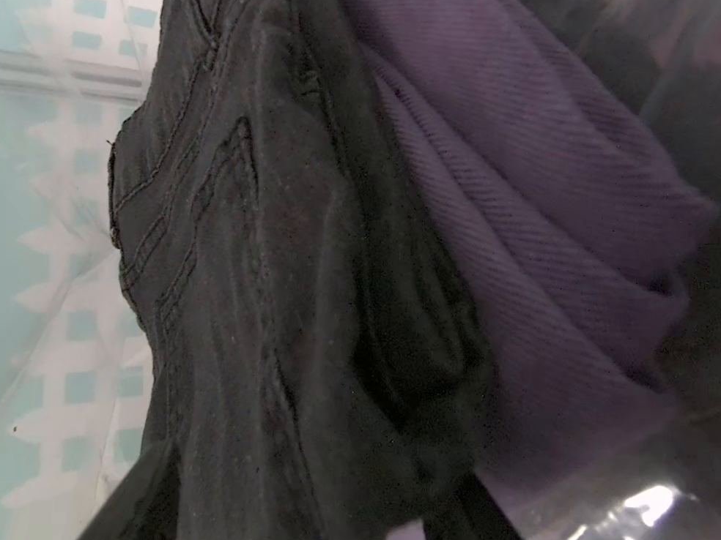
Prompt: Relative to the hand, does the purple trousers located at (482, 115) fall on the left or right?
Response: Going by the photo, right.

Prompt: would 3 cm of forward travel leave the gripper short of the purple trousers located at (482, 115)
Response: Yes.

